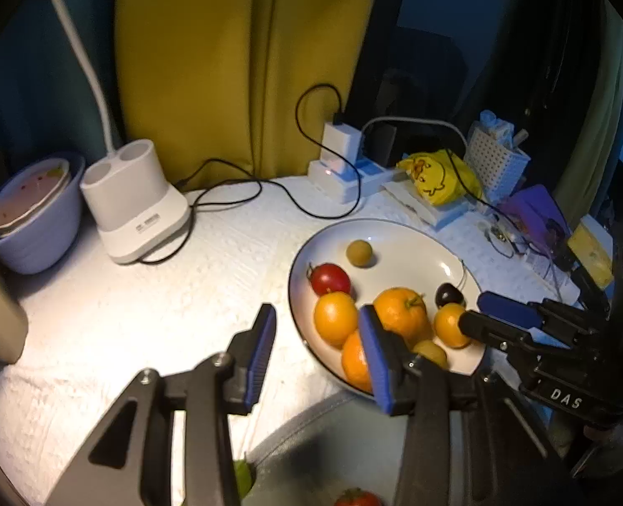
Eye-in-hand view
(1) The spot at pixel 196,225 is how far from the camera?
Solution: Around 249mm
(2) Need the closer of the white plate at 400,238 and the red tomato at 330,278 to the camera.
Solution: The red tomato
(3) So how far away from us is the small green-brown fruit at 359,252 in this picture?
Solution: Around 224mm
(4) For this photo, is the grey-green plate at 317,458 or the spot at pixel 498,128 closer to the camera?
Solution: The grey-green plate at 317,458
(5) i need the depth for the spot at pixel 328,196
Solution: Around 317mm
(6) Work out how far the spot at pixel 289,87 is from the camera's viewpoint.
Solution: Around 238mm
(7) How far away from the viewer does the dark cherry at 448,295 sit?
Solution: Around 197mm
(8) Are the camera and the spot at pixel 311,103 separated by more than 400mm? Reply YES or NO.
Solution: NO
